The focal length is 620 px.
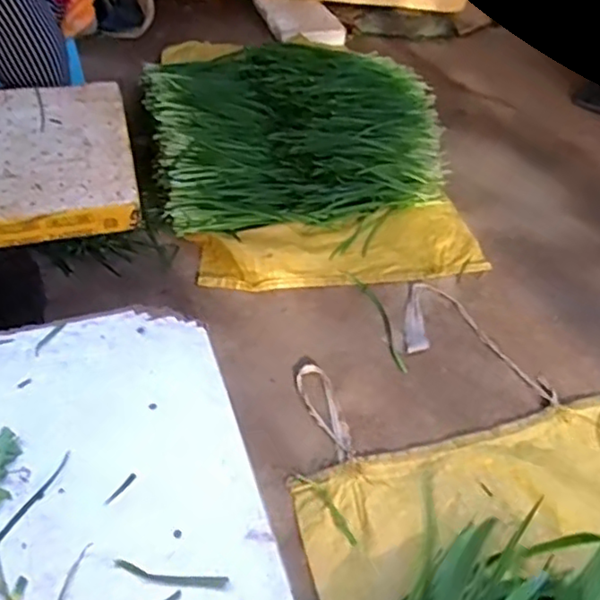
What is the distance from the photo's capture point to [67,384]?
60.7cm

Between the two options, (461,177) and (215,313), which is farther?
(461,177)

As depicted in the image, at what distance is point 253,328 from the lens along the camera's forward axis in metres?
1.039

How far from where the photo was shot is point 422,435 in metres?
0.900

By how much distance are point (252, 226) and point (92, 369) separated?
616 millimetres

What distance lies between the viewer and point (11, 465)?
1.763ft

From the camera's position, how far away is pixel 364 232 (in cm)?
121.1

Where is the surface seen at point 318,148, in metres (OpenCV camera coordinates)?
(0.037, -0.307, 1.244)

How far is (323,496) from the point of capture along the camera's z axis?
2.715 feet

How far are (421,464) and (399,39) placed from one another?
1372mm

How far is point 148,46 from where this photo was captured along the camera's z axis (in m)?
1.710

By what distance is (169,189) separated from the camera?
1202 mm

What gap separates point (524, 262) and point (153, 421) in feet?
2.703

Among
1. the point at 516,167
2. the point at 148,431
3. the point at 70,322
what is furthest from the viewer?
the point at 516,167

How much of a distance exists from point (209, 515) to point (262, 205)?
77.8cm

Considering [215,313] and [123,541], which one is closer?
[123,541]

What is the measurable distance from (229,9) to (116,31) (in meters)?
0.351

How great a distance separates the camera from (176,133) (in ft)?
4.051

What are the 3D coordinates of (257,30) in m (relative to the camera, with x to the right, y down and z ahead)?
(-0.126, -0.802, 1.830)

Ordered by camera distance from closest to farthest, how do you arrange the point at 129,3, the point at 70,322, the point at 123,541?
the point at 123,541 < the point at 70,322 < the point at 129,3

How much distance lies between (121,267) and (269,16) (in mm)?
1016

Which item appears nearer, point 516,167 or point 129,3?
point 516,167

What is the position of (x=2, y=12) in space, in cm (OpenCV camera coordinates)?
(-48.4, -46.8, 100.1)
